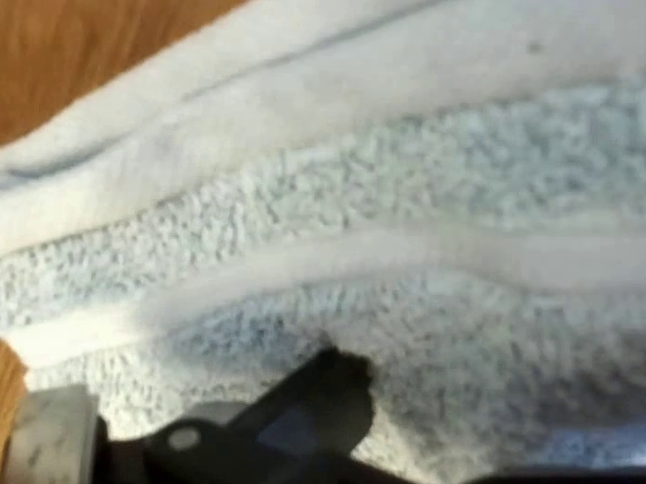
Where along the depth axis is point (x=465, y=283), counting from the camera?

11.3 centimeters

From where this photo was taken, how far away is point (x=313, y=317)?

12.5 centimeters

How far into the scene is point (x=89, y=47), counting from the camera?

12.3 centimeters

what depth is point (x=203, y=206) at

12.3 centimeters

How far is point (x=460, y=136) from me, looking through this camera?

10.4 centimeters

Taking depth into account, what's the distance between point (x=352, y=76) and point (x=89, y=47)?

4.8 centimeters

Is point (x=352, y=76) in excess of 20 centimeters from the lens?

nope

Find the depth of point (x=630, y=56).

9.1 centimeters

